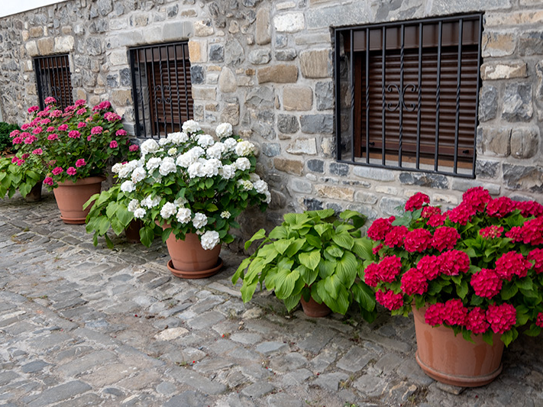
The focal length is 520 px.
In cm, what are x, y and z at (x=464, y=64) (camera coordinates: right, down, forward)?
(122, -88, 330)

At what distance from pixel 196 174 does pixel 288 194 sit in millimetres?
790

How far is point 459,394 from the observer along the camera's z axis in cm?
266

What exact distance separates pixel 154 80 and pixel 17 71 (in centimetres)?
332

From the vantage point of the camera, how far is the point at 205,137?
4299 millimetres

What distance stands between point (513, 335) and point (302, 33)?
2.49 meters

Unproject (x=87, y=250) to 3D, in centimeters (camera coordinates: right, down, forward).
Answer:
(-175, 45, 505)

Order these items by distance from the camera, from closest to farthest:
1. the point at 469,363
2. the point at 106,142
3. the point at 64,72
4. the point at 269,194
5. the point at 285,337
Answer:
the point at 469,363, the point at 285,337, the point at 269,194, the point at 106,142, the point at 64,72

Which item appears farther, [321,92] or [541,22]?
[321,92]

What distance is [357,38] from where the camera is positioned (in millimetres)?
3631

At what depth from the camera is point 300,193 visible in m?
4.16

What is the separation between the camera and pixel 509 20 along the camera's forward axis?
2.80 meters

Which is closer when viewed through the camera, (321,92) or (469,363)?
(469,363)

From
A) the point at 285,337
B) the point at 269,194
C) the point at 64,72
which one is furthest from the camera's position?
the point at 64,72

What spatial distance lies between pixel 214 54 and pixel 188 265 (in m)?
1.81

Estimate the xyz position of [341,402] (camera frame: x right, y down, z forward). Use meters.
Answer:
(0.35, 1.00, 2.63)

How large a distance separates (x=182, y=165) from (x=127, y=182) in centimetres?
57

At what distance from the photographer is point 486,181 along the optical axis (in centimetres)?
306

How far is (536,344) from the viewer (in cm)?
295

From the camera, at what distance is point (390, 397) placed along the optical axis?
266 centimetres

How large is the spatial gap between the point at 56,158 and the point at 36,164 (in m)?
0.30

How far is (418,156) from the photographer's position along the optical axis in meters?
3.40

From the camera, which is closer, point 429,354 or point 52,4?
point 429,354
